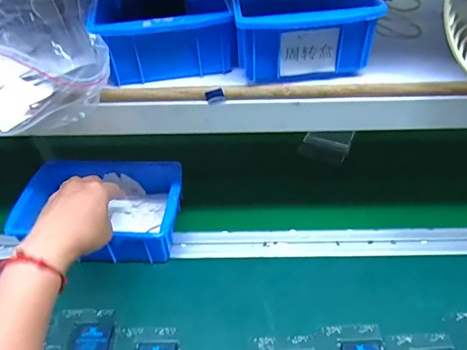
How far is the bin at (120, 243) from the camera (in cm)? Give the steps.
Edges: (11, 209), (177, 213)
Actual size ≈ 22.2 cm
Size in the image = √((177 - 11)² + (213 - 209)²) = 166 px
Focal length ≈ 420 px
Depth = focal length × actual size / size in the image = 420 × 22.2 / 166 = 56.2 cm
